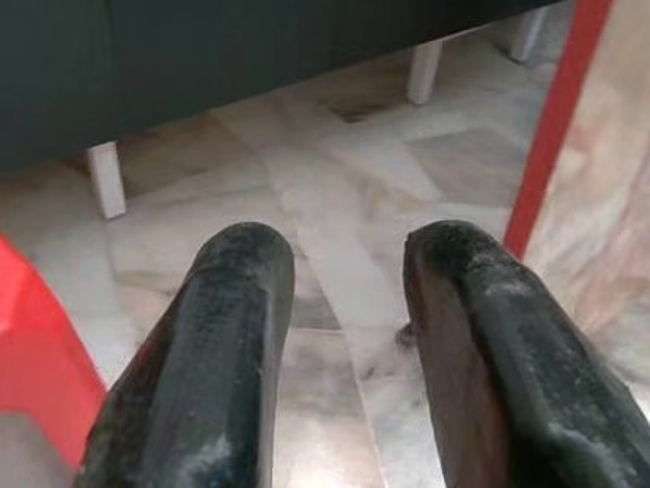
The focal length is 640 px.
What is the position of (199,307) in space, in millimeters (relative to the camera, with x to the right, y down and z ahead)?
(-13, 7, 67)

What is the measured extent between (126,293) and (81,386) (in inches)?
19.69

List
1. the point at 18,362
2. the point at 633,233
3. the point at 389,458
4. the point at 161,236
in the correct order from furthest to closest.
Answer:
the point at 161,236 → the point at 389,458 → the point at 633,233 → the point at 18,362

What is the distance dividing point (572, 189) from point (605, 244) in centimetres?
13.7

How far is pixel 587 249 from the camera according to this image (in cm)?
49.8

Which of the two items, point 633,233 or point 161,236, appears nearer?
point 633,233

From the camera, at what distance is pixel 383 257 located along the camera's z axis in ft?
3.59

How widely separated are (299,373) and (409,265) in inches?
32.90

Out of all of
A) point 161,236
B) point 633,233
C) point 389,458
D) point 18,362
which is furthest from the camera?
point 161,236

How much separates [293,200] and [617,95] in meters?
0.84

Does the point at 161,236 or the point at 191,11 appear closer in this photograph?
the point at 191,11

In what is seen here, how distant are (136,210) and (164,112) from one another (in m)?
0.25

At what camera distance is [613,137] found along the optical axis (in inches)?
16.00

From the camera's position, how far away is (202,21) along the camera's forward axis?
88.1 cm

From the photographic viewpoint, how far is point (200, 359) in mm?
60

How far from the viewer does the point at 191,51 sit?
89.9 centimetres

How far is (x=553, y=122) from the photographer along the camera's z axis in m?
0.37

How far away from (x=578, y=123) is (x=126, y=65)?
0.66m

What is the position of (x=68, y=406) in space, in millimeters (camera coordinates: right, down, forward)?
(-205, 130, 502)

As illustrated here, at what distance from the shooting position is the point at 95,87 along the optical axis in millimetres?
849

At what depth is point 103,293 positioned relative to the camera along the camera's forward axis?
984 millimetres

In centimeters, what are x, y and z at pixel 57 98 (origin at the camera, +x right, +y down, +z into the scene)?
(-34.9, -19.0, 83.0)

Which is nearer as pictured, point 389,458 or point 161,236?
point 389,458
